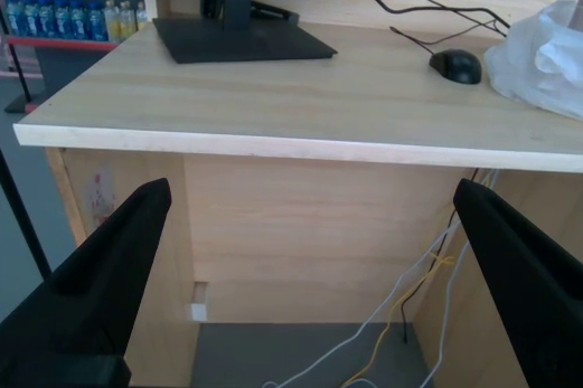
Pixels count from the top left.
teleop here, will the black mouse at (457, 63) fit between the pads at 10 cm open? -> yes
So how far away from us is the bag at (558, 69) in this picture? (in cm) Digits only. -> 35.7
